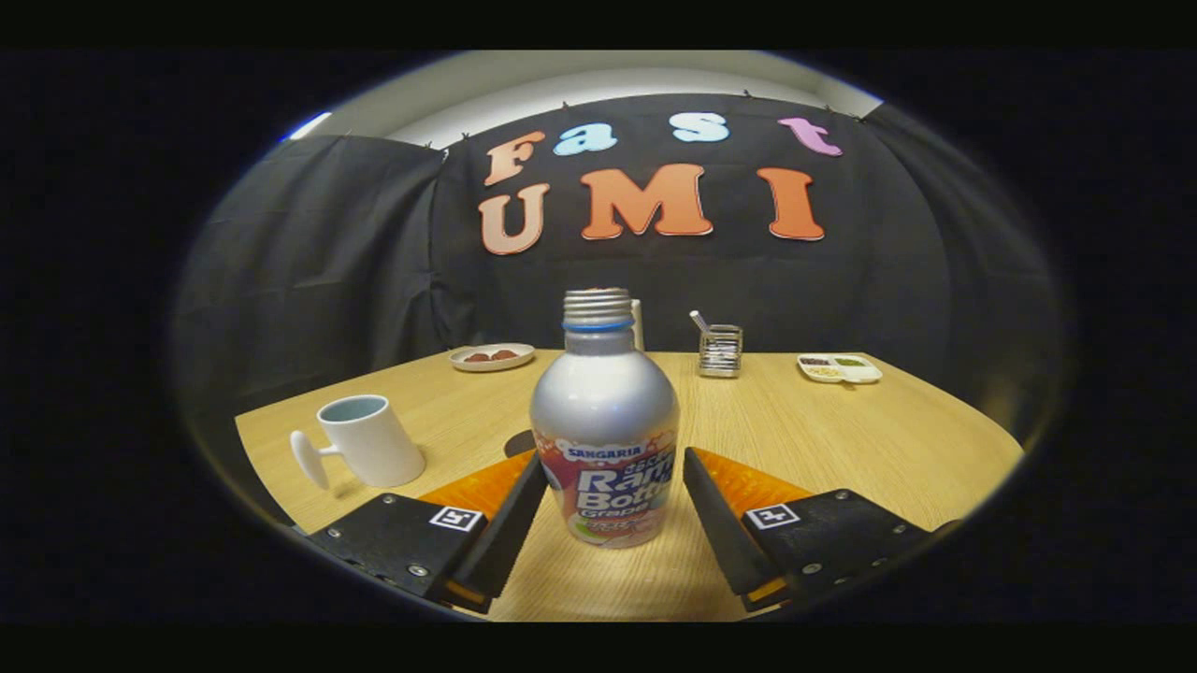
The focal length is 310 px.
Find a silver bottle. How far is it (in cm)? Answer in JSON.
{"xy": [604, 410], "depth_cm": 11.8}
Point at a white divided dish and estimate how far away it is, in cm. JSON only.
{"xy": [839, 367], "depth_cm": 49.0}
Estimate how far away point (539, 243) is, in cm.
90.6
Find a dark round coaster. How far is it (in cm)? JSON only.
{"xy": [518, 441], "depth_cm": 33.1}
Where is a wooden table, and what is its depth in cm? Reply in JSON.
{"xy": [841, 439], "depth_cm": 26.1}
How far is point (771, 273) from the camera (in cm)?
74.6
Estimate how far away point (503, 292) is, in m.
0.980
